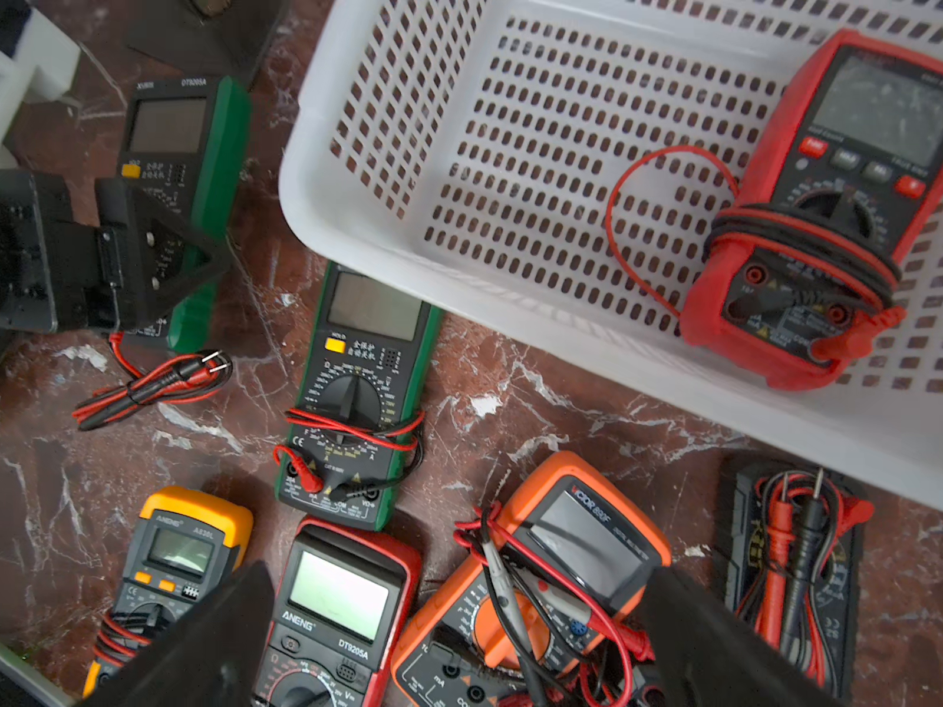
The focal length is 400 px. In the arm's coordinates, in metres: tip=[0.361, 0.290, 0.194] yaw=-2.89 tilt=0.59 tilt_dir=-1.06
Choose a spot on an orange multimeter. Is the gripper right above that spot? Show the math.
Orange multimeter: pixel (567, 514)
Where the gripper would land: (501, 463)
Offset right in the picture ≈ 0.039 m
Offset up in the picture ≈ -0.016 m
Picture right, in the arm's axes = (cos(yaw), sin(yaw)) = (cos(-2.89), sin(-2.89)) = (-0.969, -0.249)
Picture up, in the arm's axes = (-sin(yaw), cos(yaw)) = (0.249, -0.969)
Move = offset right * picture right + offset up * picture up = 0.039 * (-0.969, -0.249) + (-0.016) * (0.249, -0.969) = (-0.042, 0.006) m
Target = tip + move = (0.361, 0.290) + (-0.042, 0.006) = (0.319, 0.296) m
Distance to move = sqrt((-0.042)^2 + 0.006^2) = 0.042 m
Lined up (within 0.02 m)? 0.042 >= 0.02, so no
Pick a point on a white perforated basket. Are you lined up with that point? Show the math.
White perforated basket: pixel (481, 114)
Where the gripper would land: (501, 463)
Offset right in the picture ≈ -0.013 m
Offset up in the picture ≈ 0.235 m
Picture right, in the arm's axes = (cos(yaw), sin(yaw)) = (cos(-2.89), sin(-2.89)) = (-0.969, -0.249)
Picture up, in the arm's axes = (-sin(yaw), cos(yaw)) = (0.249, -0.969)
Move = offset right * picture right + offset up * picture up = -0.013 * (-0.969, -0.249) + 0.235 * (0.249, -0.969) = (0.071, -0.224) m
Target = tip + move = (0.361, 0.290) + (0.071, -0.224) = (0.432, 0.066) m
Distance to move = sqrt(0.071^2 + (-0.224)^2) = 0.235 m
Lined up (within 0.02 m)? 0.235 >= 0.02, so no
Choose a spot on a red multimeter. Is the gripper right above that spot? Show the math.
Red multimeter: pixel (874, 121)
Where the gripper would land: (501, 463)
Offset right in the picture ≈ 0.193 m
Offset up in the picture ≈ 0.174 m
Picture right, in the arm's axes = (cos(yaw), sin(yaw)) = (cos(-2.89), sin(-2.89)) = (-0.969, -0.249)
Picture up, in the arm's axes = (-sin(yaw), cos(yaw)) = (0.249, -0.969)
Move = offset right * picture right + offset up * picture up = 0.193 * (-0.969, -0.249) + 0.174 * (0.249, -0.969) = (-0.144, -0.217) m
Target = tip + move = (0.361, 0.290) + (-0.144, -0.217) = (0.217, 0.073) m
Distance to move = sqrt((-0.144)^2 + (-0.217)^2) = 0.260 m
Lined up (within 0.02 m)? 0.260 >= 0.02, so no
